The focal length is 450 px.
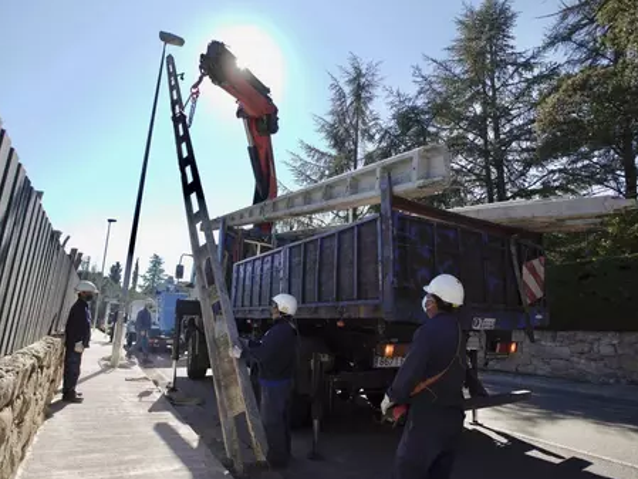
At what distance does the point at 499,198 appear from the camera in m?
16.5

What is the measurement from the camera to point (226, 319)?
491cm

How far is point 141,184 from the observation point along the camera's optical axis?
14.1m

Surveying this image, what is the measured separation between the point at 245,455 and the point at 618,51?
13.7 metres

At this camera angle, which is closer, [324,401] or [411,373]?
[411,373]

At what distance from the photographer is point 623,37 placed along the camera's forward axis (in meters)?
10.2

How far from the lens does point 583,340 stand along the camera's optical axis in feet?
39.1

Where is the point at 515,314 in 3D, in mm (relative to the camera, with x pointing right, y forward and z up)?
(2607, 6004, -998)

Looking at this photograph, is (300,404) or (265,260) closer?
(300,404)

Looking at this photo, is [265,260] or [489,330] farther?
[265,260]

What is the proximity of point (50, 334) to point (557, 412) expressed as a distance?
8.39 metres

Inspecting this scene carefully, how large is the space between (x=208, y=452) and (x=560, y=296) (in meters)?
11.2

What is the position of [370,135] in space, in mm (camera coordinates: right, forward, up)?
(2466, 21635, 5001)

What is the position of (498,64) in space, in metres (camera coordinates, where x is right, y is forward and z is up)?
(6.92, 17.34, 6.76)

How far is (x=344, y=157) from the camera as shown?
69.3ft

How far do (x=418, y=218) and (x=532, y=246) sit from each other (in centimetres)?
241

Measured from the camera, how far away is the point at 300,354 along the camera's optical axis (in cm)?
592

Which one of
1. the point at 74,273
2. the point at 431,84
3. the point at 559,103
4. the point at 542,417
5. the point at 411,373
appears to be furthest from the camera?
the point at 431,84

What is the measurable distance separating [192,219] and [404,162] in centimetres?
262

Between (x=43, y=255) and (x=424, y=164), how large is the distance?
4046mm

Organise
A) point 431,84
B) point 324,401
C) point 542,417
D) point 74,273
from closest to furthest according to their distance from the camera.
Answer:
point 324,401
point 542,417
point 74,273
point 431,84

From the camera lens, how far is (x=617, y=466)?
4.89 m

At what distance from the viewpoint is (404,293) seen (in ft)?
15.9
